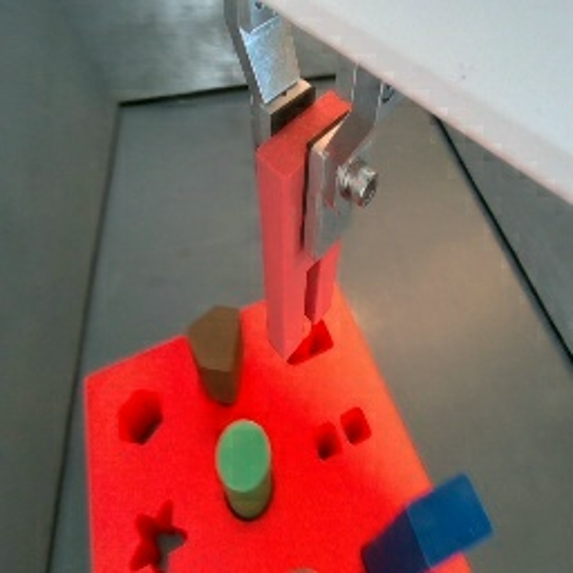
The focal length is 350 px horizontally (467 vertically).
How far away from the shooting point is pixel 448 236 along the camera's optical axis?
43.3 cm

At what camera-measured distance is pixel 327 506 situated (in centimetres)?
24.4

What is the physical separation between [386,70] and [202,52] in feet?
1.88

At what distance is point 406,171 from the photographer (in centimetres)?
49.1

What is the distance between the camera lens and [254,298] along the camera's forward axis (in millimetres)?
389

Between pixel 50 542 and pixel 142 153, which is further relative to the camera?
pixel 142 153

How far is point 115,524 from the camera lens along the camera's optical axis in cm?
23.8

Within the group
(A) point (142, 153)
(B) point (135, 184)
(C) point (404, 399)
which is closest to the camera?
(C) point (404, 399)

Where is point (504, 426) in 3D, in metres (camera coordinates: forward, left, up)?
(0.322, -0.208, -0.096)

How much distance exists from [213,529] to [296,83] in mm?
216

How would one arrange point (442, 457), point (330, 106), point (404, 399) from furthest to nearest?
point (404, 399)
point (442, 457)
point (330, 106)

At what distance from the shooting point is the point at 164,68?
0.56 metres

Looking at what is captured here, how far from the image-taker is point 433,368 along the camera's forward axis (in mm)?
349

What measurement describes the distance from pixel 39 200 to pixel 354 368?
359 mm

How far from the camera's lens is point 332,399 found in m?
0.28

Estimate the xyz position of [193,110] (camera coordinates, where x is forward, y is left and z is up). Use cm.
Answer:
(56.1, 13.9, 21.5)

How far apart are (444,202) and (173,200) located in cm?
35.8

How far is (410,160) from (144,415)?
0.43 meters

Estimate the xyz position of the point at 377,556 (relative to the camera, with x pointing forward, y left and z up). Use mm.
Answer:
(199, -56, -115)

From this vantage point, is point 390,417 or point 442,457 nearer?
point 390,417

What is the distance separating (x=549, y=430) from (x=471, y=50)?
35.8 cm

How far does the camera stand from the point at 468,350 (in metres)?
0.36

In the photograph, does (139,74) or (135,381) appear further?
(139,74)
